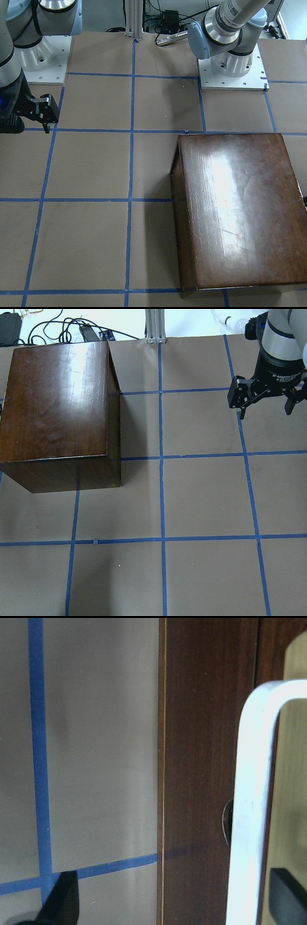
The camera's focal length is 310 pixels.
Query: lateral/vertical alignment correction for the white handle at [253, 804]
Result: Right by 0.031 meters; up by 0.044 meters
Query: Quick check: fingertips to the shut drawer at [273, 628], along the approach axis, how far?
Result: Roughly 0.006 meters
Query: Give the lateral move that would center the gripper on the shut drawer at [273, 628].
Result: Right by 0.049 meters
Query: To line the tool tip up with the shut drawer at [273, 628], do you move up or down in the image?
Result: Up
